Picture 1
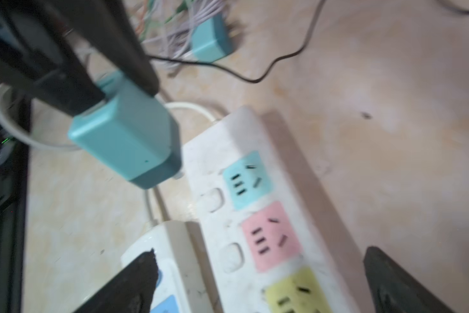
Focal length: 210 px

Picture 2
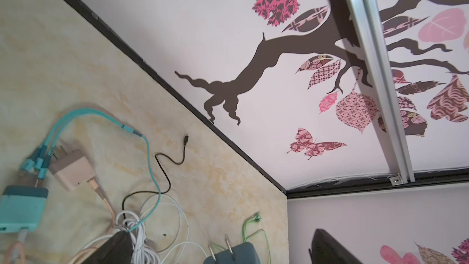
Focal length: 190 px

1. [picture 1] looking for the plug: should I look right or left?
left
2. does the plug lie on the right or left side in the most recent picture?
left
